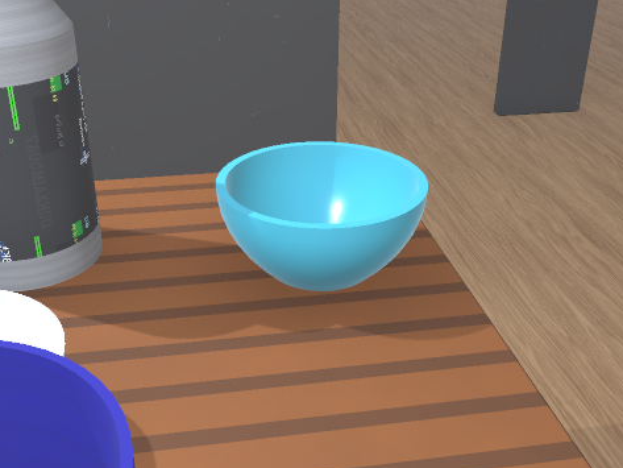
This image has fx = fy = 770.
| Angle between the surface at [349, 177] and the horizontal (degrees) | 71 |
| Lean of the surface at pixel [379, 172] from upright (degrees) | 11 |
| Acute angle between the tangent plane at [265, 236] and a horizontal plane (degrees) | 81 |
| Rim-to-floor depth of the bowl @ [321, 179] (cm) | 3.6 |
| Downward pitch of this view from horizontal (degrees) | 28 |
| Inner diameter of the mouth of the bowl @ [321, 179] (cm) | 8.3 |
